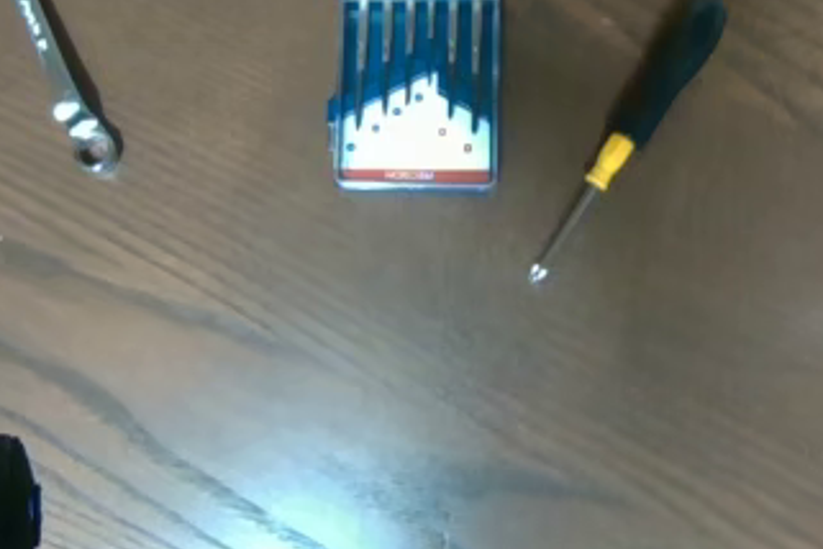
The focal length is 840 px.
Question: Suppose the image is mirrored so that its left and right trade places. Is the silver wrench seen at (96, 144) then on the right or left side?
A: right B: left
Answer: A

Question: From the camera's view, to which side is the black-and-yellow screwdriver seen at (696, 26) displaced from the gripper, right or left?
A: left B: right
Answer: B

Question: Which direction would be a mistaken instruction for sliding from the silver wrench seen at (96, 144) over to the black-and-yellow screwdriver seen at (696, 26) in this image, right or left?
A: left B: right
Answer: A

